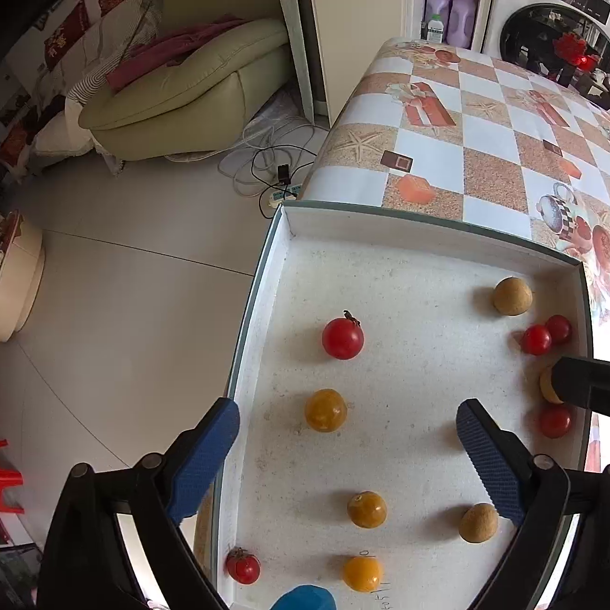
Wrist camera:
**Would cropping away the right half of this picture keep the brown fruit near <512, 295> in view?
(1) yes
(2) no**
2

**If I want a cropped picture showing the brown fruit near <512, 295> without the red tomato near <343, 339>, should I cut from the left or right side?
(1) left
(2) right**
1

